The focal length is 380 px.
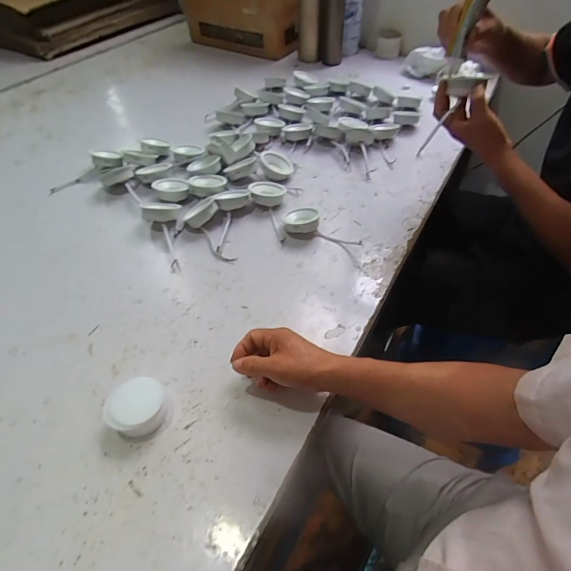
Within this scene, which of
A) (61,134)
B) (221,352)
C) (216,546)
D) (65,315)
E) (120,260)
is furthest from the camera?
(61,134)

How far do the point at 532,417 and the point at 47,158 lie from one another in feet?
3.319

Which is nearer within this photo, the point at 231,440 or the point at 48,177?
the point at 231,440

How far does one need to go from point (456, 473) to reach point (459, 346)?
33.0cm

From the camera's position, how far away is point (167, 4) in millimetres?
1649

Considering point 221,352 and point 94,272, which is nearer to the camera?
point 221,352

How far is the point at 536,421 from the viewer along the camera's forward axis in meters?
0.329

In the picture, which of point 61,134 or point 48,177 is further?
point 61,134

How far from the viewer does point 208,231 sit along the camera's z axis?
690 millimetres

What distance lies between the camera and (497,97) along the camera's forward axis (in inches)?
41.73

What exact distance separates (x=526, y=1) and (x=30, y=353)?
4.652 ft

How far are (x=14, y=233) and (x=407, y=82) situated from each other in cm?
106.5

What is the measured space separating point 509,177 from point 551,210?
0.077m

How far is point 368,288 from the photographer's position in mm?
591

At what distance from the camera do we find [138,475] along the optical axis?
41.4 cm

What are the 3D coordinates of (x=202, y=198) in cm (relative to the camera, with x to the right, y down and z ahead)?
(-15.6, -16.3, 73.7)

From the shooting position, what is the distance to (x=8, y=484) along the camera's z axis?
41.5 centimetres

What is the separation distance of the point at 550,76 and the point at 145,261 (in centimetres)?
81.3

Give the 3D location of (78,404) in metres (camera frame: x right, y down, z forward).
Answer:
(-0.257, 0.149, 0.474)

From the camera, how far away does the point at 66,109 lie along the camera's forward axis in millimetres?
1090

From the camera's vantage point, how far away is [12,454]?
43.8 cm

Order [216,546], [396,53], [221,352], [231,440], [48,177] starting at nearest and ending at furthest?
[216,546] < [231,440] < [221,352] < [48,177] < [396,53]

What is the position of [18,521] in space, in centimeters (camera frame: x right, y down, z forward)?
(-27.4, 24.4, 38.9)
